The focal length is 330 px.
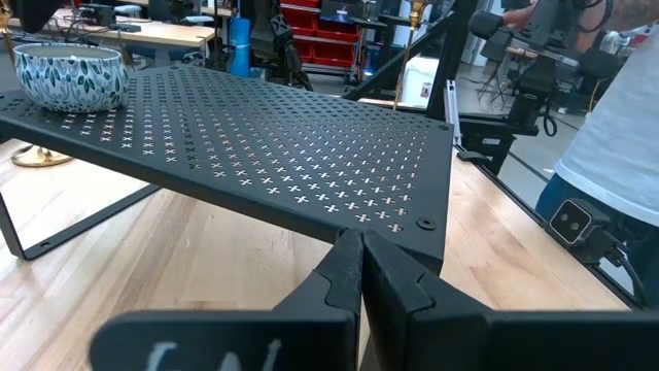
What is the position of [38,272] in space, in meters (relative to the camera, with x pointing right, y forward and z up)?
(-0.234, 0.262, -0.067)

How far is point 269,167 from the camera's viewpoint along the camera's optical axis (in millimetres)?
187

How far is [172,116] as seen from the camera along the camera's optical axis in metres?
0.23

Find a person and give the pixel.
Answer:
(618, 124)

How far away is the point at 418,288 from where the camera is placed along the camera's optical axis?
0.07 meters

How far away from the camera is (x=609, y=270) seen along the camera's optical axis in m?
0.38

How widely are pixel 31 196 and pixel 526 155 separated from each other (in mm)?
3161

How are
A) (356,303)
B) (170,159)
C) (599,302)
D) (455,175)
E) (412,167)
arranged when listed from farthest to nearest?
(455,175)
(599,302)
(412,167)
(170,159)
(356,303)

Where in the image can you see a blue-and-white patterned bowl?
(71, 74)

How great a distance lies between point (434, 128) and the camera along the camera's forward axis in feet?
0.91

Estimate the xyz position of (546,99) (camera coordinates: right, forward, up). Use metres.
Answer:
(0.502, 0.775, 0.208)

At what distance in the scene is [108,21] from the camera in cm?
181.5

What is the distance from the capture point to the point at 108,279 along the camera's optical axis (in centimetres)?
26.8

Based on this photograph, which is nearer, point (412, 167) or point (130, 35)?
point (412, 167)

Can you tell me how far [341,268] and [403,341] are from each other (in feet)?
0.07

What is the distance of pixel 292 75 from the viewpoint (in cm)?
69.0

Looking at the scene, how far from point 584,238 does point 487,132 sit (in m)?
0.45

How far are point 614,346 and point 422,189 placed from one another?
0.15 meters

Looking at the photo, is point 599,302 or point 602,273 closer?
point 599,302
